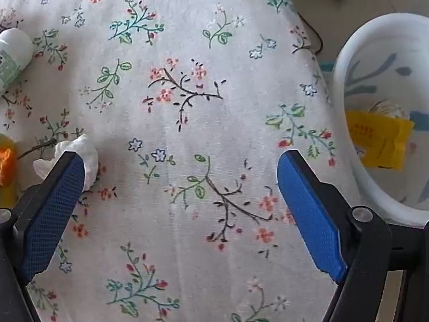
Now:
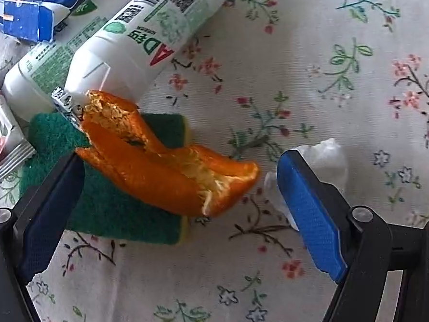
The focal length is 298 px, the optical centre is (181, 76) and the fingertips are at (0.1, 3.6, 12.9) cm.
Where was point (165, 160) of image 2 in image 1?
out of view
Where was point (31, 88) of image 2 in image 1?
out of view
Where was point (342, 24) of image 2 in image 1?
[111, 51]
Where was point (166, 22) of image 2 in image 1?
out of view
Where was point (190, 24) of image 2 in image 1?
[1, 77]
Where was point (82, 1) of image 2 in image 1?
out of view
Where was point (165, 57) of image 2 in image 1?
out of view
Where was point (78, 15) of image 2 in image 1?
out of view
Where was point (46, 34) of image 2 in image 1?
out of view
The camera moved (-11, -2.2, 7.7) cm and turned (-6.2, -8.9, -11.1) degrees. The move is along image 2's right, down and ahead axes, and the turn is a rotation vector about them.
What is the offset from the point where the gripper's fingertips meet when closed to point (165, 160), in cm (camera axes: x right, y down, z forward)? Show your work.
Match in image 1: out of view, so can't triangulate
Depth by eye ≈ 10.6 cm
Right of the camera = (x - centre x) * depth / focal length = (165 - 181) * 10.6 / 298 = -0.6 cm
Down from the camera = (y - centre y) * depth / focal length = (160 - 76) * 10.6 / 298 = 3.0 cm
From the fingertips = (right, down, depth) - fingertips = (-0.6, 3.0, 10.6) - (0.1, 3.6, 12.9) = (-0.7, -0.6, -2.3) cm
Between the fingers? maybe
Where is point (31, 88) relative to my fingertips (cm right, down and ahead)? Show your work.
Match in image 1: out of view, so can't triangulate
Depth by eye ≈ 15.1 cm
Right of the camera ≈ -8.4 cm
Down from the camera ≈ 0.6 cm
From the fingertips = (right, down, depth) - fingertips = (-8.4, 0.6, 15.1) - (0.1, 3.6, 12.9) = (-8.5, -3.0, 2.2) cm
Between the fingers? no
